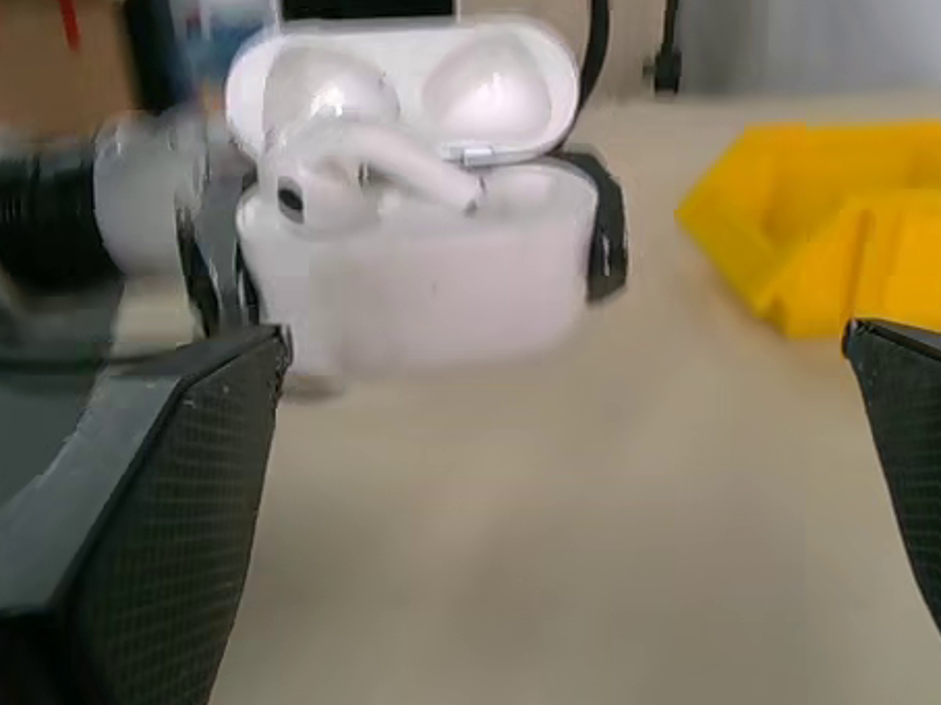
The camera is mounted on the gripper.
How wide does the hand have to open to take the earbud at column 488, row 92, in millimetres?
25
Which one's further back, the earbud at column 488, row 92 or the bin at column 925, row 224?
bin
